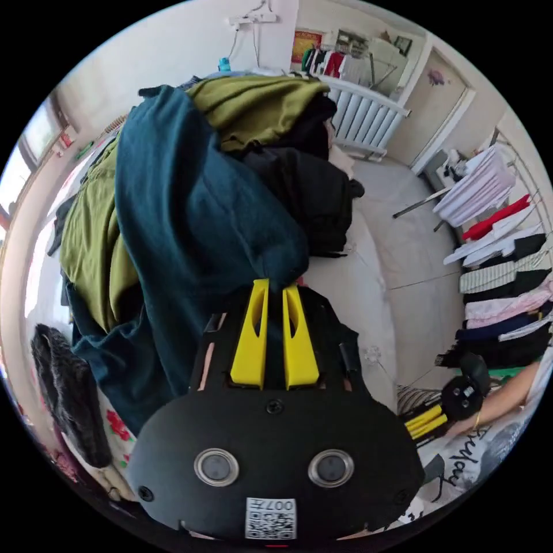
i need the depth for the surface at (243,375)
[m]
About 0.060 meters
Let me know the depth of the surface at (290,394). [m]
About 0.050 meters
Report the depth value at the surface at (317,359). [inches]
About 2.7 inches
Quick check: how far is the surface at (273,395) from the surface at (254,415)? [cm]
About 1.0 centimeters
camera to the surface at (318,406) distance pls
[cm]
About 4.6 centimeters
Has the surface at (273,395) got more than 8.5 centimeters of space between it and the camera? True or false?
False
